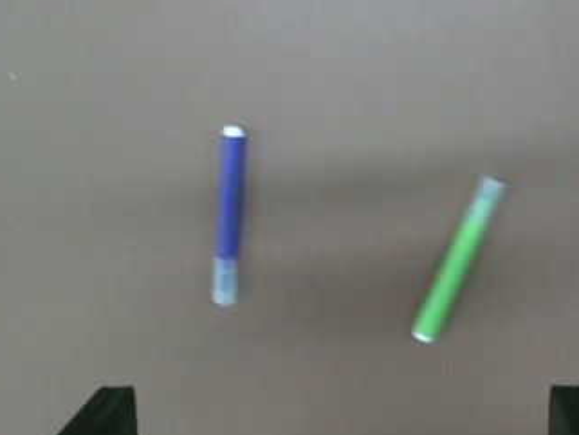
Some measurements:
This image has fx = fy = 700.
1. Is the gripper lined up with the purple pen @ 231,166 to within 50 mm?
no
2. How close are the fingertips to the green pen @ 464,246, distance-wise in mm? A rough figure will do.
353 mm
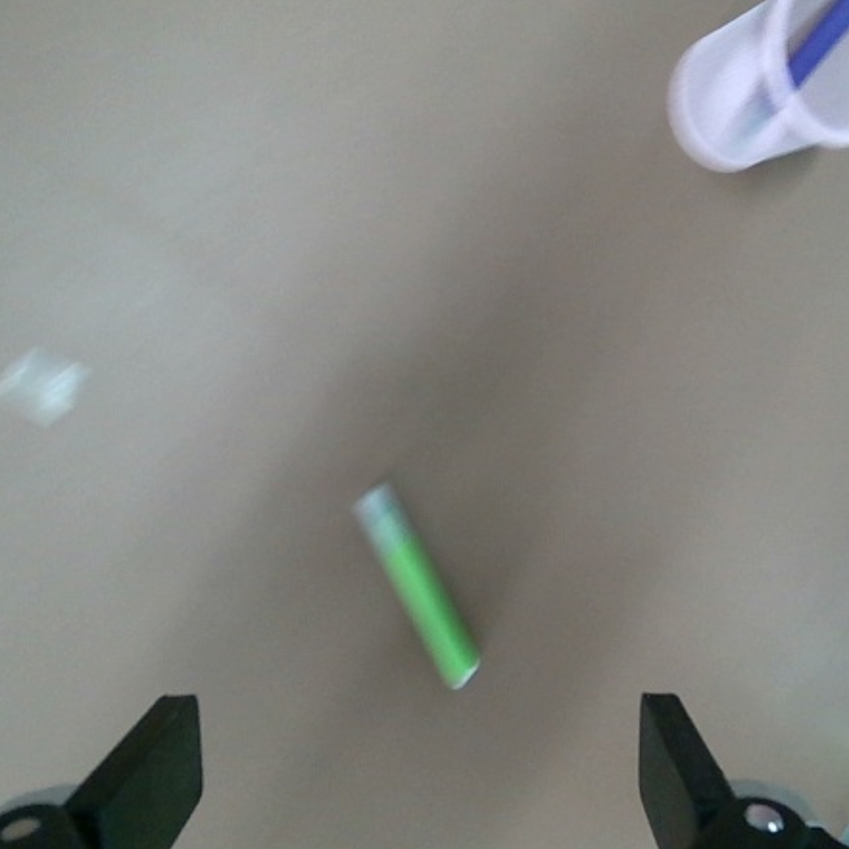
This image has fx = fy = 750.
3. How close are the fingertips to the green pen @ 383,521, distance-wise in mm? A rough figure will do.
267 mm
